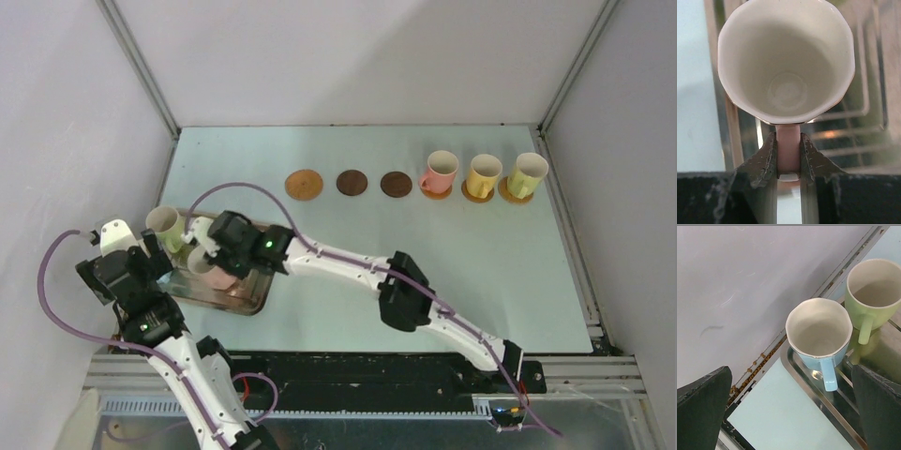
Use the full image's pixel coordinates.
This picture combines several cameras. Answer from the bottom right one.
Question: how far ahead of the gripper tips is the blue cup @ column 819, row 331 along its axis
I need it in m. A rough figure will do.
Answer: The approach depth from the fingertips to the blue cup @ column 819, row 331 is about 0.16 m.

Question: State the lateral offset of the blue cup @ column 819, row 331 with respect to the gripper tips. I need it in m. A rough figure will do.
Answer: Taken left-right from the claw, the blue cup @ column 819, row 331 is located 0.05 m to the right.

